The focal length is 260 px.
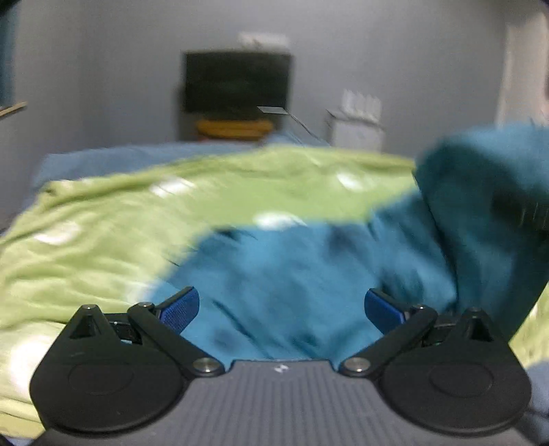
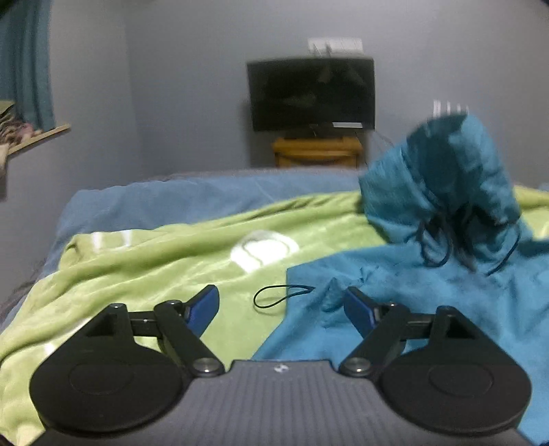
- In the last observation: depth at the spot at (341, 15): 51.2 inches
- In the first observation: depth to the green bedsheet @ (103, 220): 17.6 inches
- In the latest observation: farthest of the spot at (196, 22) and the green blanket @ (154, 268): the spot at (196, 22)
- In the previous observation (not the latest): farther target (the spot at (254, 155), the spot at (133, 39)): the spot at (133, 39)
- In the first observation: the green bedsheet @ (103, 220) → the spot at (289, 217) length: 15.9 inches
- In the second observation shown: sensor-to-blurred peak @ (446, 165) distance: 13.9 inches
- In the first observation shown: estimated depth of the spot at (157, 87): 66.2 inches
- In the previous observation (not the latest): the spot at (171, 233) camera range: 19.1 inches
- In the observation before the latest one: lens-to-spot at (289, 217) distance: 21.3 inches
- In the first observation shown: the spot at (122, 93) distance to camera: 64.7 inches
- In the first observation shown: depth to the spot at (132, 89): 64.8 inches
